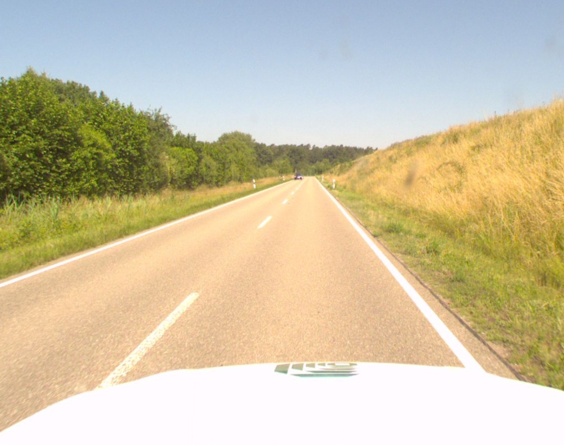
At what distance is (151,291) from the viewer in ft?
22.6

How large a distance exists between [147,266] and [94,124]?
27.3 metres

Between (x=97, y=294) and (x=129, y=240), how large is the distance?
554 centimetres

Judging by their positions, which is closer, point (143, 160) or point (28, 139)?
point (28, 139)

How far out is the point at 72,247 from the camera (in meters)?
10.4

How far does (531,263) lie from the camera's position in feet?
26.4

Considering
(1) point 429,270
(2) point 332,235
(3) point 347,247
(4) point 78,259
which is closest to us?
(1) point 429,270

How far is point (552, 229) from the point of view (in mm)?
9138

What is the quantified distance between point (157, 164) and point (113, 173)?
787 centimetres

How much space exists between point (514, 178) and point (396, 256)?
16.4ft

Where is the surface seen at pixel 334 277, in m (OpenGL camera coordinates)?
(0.78, -0.77, -7.46)

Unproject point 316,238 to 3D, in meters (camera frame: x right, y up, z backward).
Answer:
(0.85, -0.34, -12.01)

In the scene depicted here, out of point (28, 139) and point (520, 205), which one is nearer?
point (520, 205)

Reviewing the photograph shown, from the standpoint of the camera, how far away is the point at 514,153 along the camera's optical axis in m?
15.3

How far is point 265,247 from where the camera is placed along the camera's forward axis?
10662 millimetres

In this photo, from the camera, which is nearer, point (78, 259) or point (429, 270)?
point (429, 270)

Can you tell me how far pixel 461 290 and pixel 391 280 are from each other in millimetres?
1100

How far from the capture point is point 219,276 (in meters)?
7.72

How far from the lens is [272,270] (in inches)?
321

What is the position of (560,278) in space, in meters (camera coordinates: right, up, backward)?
(3.89, -0.76, -6.97)

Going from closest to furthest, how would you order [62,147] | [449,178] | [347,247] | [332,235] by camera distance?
[347,247] < [332,235] < [449,178] < [62,147]

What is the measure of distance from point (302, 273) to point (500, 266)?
11.3ft

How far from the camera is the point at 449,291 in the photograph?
20.9 feet
